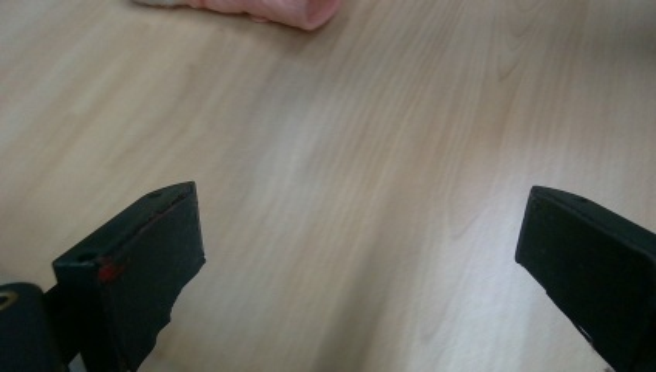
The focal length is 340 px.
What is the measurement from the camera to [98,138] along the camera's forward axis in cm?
23.9

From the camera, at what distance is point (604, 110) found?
227 millimetres

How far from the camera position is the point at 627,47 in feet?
0.815

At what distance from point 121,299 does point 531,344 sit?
0.620ft

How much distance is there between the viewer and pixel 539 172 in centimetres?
21.0

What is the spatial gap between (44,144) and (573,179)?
35.8 centimetres

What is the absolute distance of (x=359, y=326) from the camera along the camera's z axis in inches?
7.02

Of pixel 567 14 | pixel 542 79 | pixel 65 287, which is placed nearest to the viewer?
pixel 65 287

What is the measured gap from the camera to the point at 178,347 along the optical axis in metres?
0.178

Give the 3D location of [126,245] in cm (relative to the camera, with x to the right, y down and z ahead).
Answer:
(-3.7, 1.1, 6.1)

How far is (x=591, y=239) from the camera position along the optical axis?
6.9cm

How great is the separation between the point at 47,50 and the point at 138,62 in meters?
0.085

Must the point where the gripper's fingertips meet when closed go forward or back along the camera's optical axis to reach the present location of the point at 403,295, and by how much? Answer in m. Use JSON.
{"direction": "forward", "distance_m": 0.070}

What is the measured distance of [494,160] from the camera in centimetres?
21.5

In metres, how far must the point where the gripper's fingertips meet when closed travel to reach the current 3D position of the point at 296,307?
0.096

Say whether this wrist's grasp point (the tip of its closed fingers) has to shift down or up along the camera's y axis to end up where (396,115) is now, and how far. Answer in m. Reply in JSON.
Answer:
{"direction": "up", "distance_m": 0.057}

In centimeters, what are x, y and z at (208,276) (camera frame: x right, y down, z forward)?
(-6.9, 5.2, 19.3)

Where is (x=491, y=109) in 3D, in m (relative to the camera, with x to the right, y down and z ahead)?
(0.113, -0.053, 0.231)

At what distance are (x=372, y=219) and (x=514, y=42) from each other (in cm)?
18.2

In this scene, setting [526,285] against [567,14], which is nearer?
[526,285]

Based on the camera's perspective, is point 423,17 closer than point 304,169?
No

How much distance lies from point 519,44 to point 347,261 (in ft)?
0.695

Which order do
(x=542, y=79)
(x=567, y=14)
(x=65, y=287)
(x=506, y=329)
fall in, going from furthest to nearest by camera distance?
(x=567, y=14) > (x=542, y=79) > (x=506, y=329) > (x=65, y=287)

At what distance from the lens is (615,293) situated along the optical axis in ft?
0.211

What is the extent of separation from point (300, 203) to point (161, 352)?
0.110m

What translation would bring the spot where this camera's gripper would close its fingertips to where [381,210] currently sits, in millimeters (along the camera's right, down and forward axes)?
(23, 7, 91)

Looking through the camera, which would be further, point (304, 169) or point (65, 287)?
point (304, 169)
